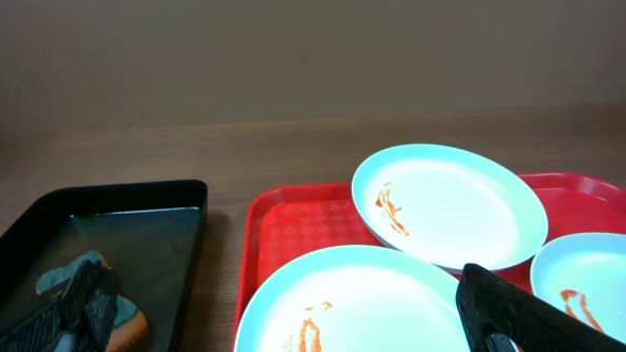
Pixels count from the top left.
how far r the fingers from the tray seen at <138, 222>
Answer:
329 mm
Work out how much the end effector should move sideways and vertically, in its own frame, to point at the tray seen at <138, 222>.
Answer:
left: 163 mm and down: 155 mm
